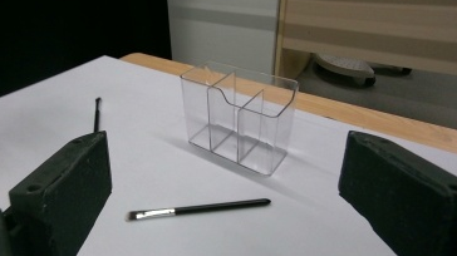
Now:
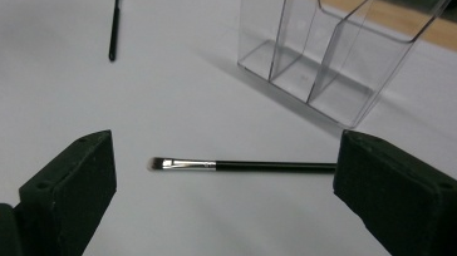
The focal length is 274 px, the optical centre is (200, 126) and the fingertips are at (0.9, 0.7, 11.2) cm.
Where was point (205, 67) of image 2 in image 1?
[165, 146]
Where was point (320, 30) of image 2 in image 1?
[234, 112]
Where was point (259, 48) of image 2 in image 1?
[203, 129]
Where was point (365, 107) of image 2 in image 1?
[272, 159]
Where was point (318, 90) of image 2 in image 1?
[243, 153]
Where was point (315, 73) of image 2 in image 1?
[236, 140]
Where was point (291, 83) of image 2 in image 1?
[227, 151]
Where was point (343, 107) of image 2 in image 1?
[261, 162]
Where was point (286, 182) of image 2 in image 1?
[227, 217]
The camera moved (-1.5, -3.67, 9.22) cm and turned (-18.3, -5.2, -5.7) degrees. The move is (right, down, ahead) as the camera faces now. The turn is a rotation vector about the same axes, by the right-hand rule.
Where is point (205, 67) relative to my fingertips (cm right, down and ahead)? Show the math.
In image 1: (165, 146)
Lens distortion: small, but the point shifts too little to triangulate reliably
Depth ≈ 28.2 cm
Right of the camera = (x − centre x) × depth / focal length = (205 − 200) × 28.2 / 274 = 0.5 cm
Down from the camera = (y − centre y) × depth / focal length = (67 − 126) × 28.2 / 274 = -6.1 cm
From the fingertips = (right, down, depth) − fingertips = (0.5, -6.1, 28.2) − (0.9, 0.7, 11.2) = (-0.4, -6.8, 17.0) cm
Would the fingertips close on that exact spot? no
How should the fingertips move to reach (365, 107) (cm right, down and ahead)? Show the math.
In image 1: (272, 159)
Lens distortion: small
Without the rotation = (272, 159) rotated by (18.3, 5.2, 5.7) degrees = (301, 79)
Disparity in x = 301 − 365 = -64 px
Pixels from centre = 301 − 200 = 101 px
Depth = (focal length × move right − pixels from centre × move ahead) / disparity = (274 × (-1.5) − 101 × 9.22) / (-64) = (-411 − 931.22) / (-64) = -1342.22 / (-64) = 21.0 cm
Right of the camera ≈ 12.9 cm
Down from the camera ≈ -1.5 cm
From the fingertips = (right, down, depth) − fingertips = (12.9, -1.5, 21.0) − (0.9, 0.7, 11.2) = (12.0, -2.2, 9.8) cm
Would the fingertips close on that exact spot? no
